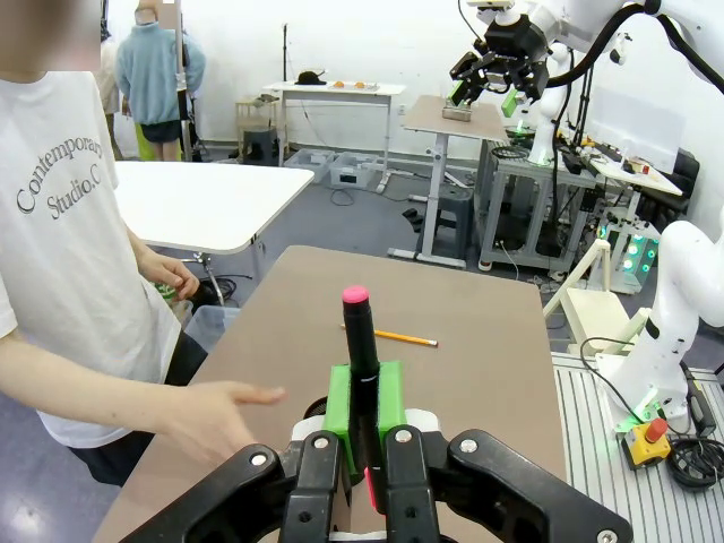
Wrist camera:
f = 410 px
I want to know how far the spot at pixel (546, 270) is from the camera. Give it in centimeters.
263.4 centimeters
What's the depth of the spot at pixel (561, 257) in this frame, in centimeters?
252.1 centimeters
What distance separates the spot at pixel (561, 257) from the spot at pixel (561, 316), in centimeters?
45.8 centimeters
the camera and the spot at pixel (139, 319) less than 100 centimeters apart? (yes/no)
yes
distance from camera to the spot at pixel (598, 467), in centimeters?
64.6 centimeters
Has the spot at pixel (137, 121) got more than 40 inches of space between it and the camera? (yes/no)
yes
